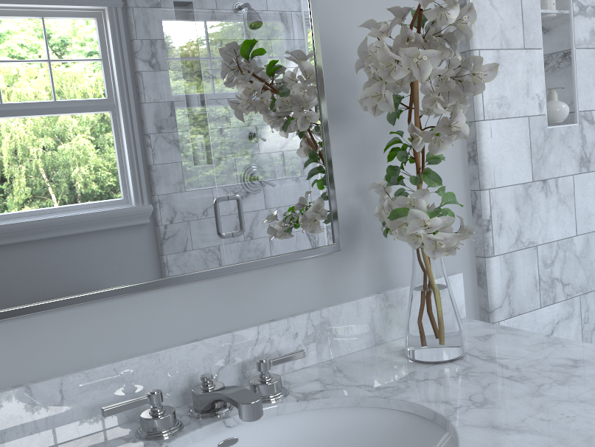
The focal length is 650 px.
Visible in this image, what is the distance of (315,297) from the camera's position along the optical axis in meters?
1.35

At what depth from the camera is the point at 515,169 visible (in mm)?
4336

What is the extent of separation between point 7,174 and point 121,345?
34 cm

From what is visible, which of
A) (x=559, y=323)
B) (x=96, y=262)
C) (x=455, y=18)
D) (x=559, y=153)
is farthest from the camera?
(x=559, y=153)

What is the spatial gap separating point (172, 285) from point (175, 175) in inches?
7.7

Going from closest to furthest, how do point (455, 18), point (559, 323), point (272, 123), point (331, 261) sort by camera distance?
1. point (455, 18)
2. point (272, 123)
3. point (331, 261)
4. point (559, 323)

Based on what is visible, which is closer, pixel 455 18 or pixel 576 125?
pixel 455 18

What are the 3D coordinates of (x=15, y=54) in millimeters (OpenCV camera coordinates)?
(-432, -259, 1012)

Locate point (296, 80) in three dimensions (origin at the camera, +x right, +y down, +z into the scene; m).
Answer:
(0.00, -0.28, 1.28)

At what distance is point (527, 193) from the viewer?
4.25m

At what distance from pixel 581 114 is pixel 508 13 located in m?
0.93

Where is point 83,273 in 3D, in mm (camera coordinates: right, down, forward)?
(-351, 82, 1075)

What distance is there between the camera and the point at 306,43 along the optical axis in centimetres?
129

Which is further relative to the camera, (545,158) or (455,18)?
(545,158)

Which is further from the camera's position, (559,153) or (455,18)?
(559,153)

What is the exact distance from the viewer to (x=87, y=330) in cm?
111

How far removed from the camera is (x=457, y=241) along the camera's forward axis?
1.09 m

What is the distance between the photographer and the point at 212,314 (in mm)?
1227

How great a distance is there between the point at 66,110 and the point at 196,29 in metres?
0.27

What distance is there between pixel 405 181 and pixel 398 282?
23 cm

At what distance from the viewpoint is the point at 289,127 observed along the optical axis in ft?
4.17

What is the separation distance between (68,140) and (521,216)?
144 inches

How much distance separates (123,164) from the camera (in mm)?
1105
